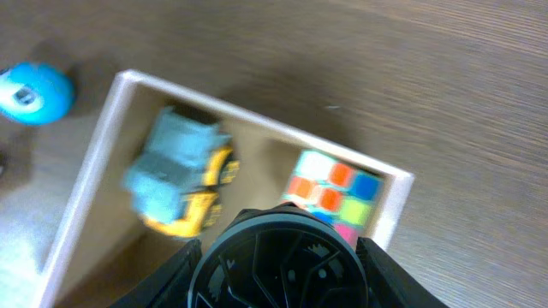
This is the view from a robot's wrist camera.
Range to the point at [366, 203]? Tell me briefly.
About 193 millimetres.
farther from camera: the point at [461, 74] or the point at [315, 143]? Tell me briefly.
Looks like the point at [461, 74].
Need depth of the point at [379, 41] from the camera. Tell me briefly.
Its depth is about 256 millimetres.
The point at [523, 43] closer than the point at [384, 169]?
No.
